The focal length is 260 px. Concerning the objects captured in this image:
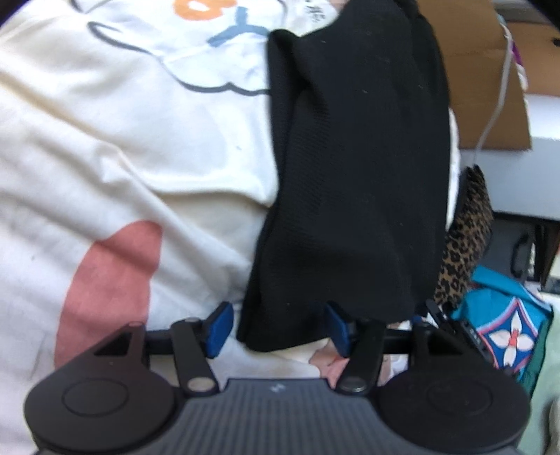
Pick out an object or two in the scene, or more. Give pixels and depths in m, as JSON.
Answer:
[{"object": "folded black knit garment", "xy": [356, 174], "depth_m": 0.179}, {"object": "cream sheet", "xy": [104, 139], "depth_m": 0.084}]

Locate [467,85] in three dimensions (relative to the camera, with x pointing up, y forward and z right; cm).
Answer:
(35.1, 38.3, 42.7)

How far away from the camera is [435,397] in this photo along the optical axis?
1.79 inches

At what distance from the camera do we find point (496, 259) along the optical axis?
0.721 metres

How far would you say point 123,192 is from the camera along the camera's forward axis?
9.1 centimetres

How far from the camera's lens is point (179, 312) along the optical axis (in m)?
0.126

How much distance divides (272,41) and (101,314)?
0.597ft

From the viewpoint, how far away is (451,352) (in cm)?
6.8

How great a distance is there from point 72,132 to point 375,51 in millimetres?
241

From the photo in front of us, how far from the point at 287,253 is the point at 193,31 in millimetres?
139

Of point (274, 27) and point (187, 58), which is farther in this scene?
point (274, 27)

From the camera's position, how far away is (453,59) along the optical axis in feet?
1.205

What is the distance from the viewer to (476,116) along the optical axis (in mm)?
415

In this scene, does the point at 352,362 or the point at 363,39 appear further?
the point at 363,39

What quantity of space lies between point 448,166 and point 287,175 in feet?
1.221

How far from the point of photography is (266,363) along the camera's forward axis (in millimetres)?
162

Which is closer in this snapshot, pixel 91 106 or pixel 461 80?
pixel 91 106

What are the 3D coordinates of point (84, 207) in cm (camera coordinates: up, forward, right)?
(1.4, 8.3, -8.0)
